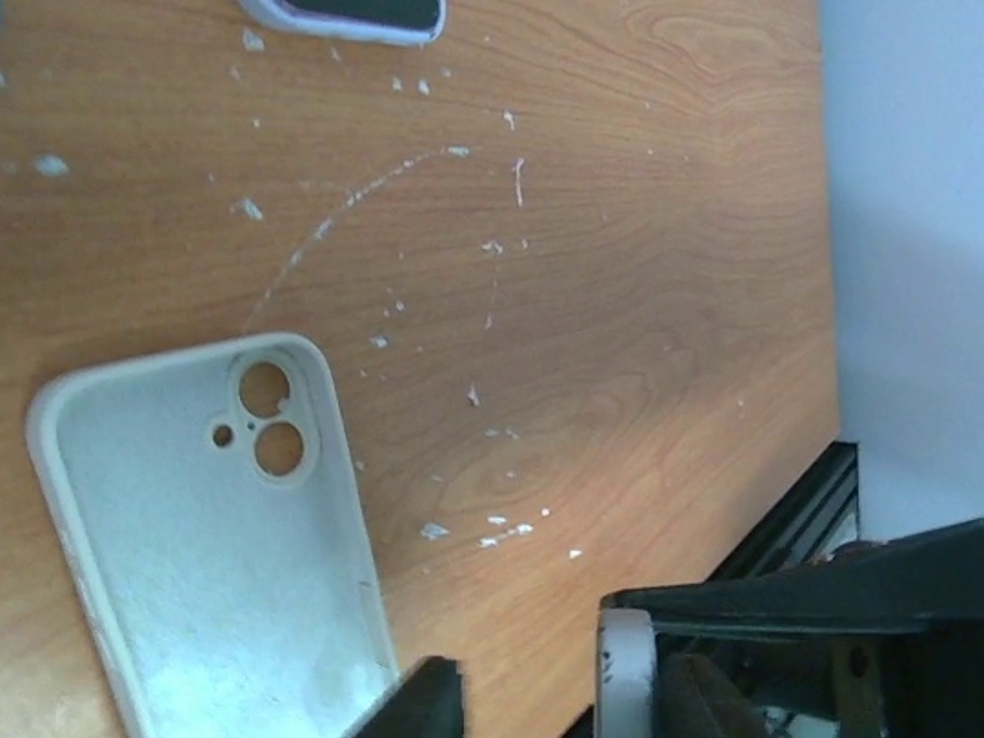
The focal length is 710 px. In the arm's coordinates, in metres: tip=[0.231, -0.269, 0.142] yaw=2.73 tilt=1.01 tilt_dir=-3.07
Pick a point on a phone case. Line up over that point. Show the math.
Phone case: pixel (220, 562)
Spot straight below the gripper: (562, 698)
Error right in the picture ≈ 0.024 m, after correcting for the viewing angle (in raw pixels, the point is left of the landing spot)
Error up in the picture ≈ 0.000 m
Picture right, in the arm's axes = (cos(yaw), sin(yaw)) = (cos(2.73), sin(2.73)) = (-0.916, 0.400)
Picture up, in the arm's axes = (-sin(yaw), cos(yaw)) = (-0.400, -0.916)
Move = error right * picture right + error up * picture up = 0.024 * (-0.916, 0.400) + 0.000 * (-0.400, -0.916) = (-0.022, 0.010) m
New position = tip + move = (0.231, -0.269) + (-0.022, 0.010) = (0.209, -0.259) m
Length of the move = sqrt((-0.022)^2 + 0.010^2) = 0.024 m
Lined up already (within 0.02 m)? 0.024 >= 0.02, so no
